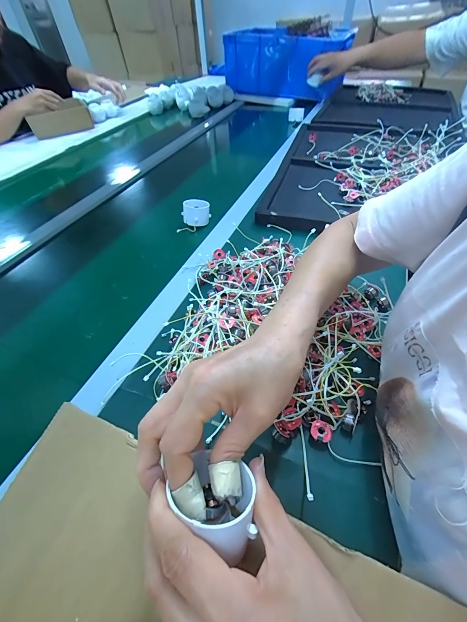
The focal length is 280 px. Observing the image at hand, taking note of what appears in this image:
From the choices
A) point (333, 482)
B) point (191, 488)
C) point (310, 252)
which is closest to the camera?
point (191, 488)

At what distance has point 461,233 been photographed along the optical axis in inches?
7.71

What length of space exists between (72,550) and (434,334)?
0.294 metres

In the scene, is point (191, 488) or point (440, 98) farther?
point (440, 98)

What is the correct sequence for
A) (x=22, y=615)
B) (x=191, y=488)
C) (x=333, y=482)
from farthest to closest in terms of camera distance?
1. (x=333, y=482)
2. (x=22, y=615)
3. (x=191, y=488)

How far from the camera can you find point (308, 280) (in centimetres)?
25.4

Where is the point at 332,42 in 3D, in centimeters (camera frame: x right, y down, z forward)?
(36.5, -98.8, 103.2)

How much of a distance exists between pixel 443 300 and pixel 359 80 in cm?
145.0

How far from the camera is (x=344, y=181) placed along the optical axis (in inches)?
24.04

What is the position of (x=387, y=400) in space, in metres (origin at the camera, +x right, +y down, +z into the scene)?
(0.129, 0.075, 0.234)

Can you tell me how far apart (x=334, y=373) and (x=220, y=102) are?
4.389 ft

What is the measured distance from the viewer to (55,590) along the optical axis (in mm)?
182

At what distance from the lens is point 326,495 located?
24.9cm

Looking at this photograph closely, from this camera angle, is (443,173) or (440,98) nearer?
(443,173)

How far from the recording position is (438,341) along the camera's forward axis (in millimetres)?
198

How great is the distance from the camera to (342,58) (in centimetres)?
99.4

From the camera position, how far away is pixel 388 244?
0.862ft

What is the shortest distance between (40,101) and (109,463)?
133.2cm

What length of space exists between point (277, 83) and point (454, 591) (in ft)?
5.194

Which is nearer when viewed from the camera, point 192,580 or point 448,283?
point 192,580

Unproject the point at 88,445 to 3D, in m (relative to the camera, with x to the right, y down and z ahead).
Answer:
(-0.113, 0.105, 0.219)

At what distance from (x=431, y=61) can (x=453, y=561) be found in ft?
4.789

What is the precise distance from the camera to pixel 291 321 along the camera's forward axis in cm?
21.2
